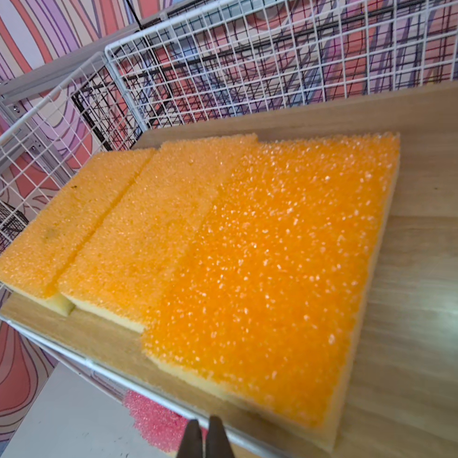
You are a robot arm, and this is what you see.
Input: To grasp the orange sponge located at 255,326, what opening width is needed in mm? No need to be exact.
Output: 70
